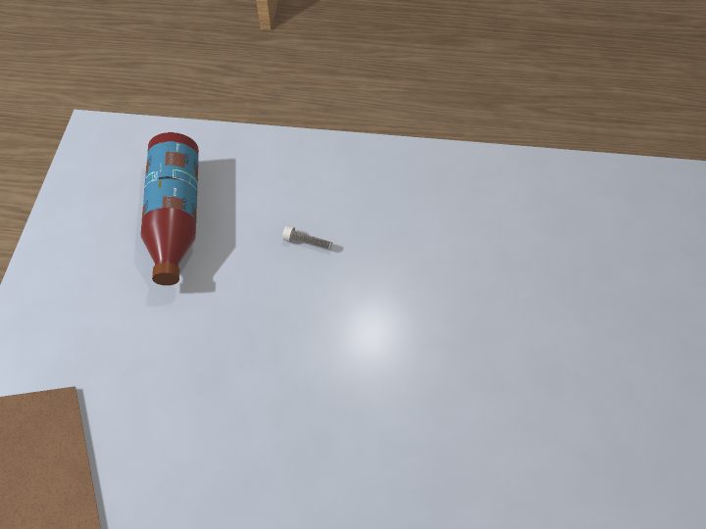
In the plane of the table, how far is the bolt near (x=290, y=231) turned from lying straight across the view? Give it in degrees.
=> 19
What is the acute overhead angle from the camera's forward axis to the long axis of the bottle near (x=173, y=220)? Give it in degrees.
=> 4
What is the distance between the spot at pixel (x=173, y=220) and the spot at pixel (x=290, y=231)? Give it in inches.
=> 5.4
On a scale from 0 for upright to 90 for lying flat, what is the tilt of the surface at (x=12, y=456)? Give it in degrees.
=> 64
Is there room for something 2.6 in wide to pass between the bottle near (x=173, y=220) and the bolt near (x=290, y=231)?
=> Yes
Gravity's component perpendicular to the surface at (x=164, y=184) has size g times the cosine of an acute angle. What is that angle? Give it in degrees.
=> 1
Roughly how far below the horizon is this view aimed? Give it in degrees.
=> 60
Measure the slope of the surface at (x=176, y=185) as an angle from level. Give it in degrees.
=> 27
